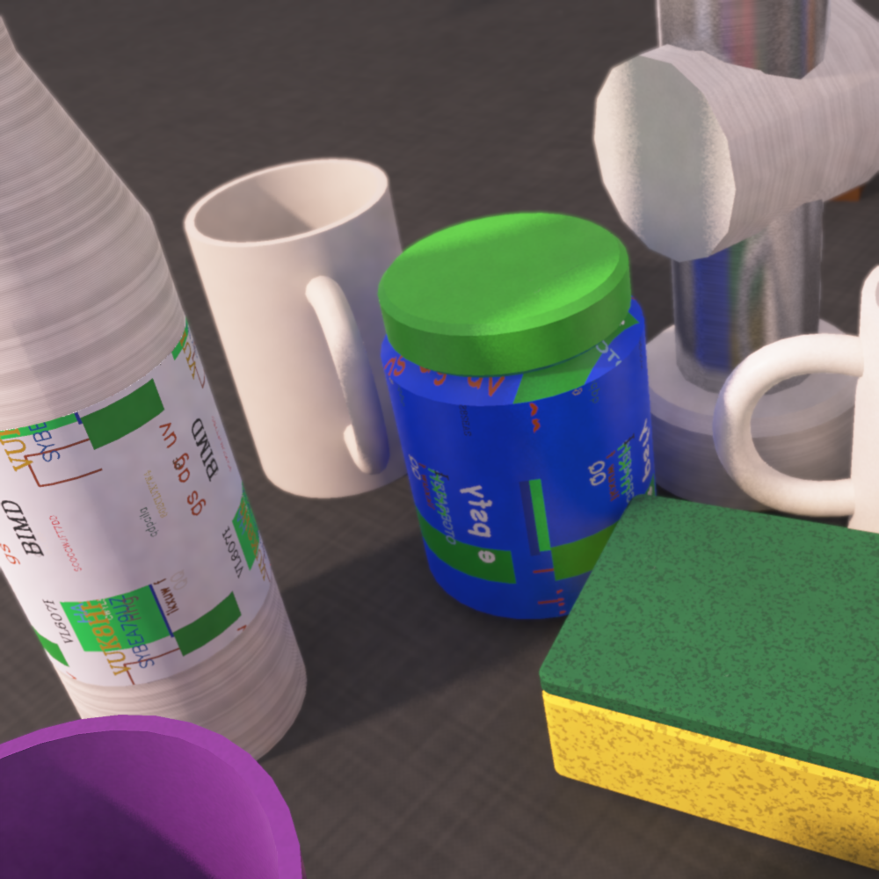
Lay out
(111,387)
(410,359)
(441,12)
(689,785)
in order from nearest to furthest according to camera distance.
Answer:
(111,387) → (689,785) → (410,359) → (441,12)

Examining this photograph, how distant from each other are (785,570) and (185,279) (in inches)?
14.57

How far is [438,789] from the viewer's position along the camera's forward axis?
270 millimetres

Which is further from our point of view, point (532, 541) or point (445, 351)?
point (532, 541)

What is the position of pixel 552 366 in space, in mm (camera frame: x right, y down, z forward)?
(27, -18, 264)

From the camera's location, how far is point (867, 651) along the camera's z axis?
236 millimetres

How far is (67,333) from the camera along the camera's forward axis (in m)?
0.211

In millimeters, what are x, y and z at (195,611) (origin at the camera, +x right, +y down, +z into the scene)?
(-57, 40, 256)

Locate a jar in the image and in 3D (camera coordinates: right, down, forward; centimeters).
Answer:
(518, 403), at (1.9, -0.9, 26.2)

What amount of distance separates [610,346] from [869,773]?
0.113 metres

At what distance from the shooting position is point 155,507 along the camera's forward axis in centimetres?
23.8

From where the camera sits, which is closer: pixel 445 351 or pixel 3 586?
pixel 445 351

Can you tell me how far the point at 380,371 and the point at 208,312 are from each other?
0.182 meters

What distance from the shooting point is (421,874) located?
0.824 feet

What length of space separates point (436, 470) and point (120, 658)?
0.091 metres

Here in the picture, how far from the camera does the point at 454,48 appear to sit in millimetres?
799

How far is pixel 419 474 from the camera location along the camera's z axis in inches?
11.57

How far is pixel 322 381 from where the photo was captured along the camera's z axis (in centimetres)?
34.8
